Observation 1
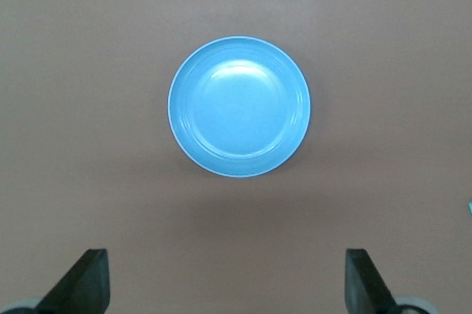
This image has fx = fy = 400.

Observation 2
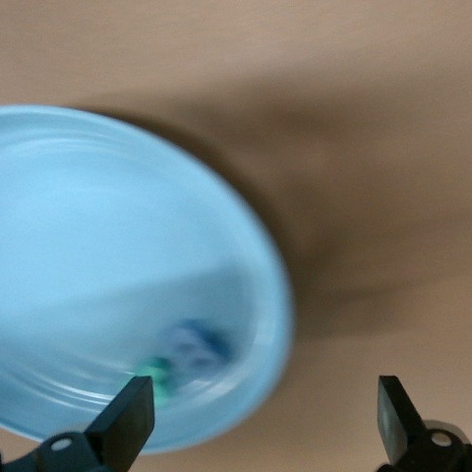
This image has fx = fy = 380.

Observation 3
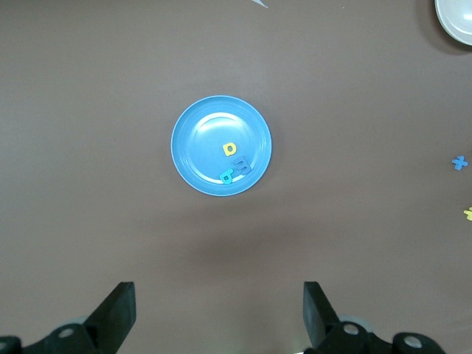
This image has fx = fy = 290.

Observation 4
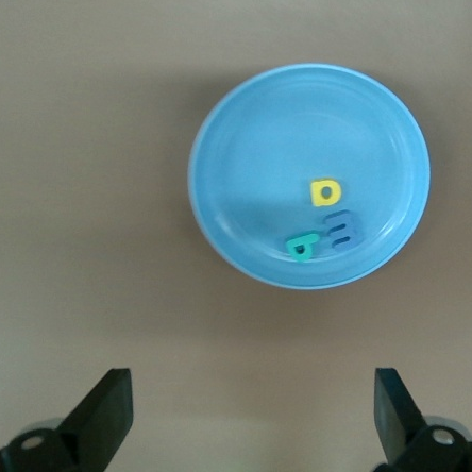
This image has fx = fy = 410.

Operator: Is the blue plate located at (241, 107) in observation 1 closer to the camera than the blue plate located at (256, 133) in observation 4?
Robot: no
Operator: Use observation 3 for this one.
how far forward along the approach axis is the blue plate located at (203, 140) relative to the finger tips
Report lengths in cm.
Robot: 42.0 cm
